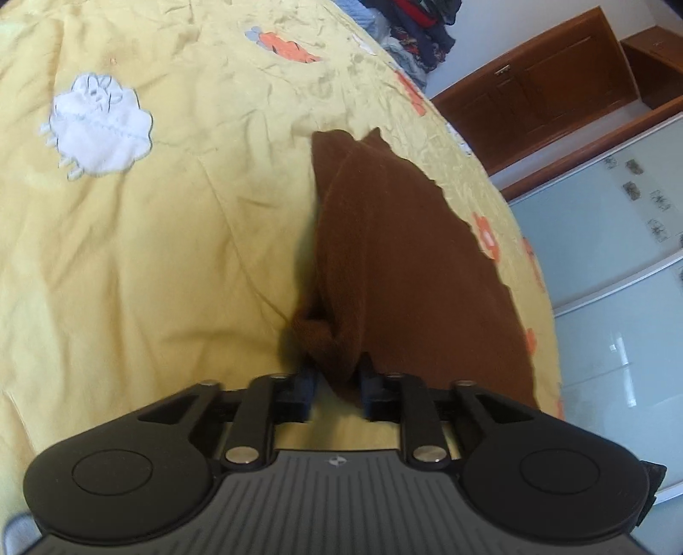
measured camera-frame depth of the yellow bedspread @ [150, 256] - 11 centimeters.
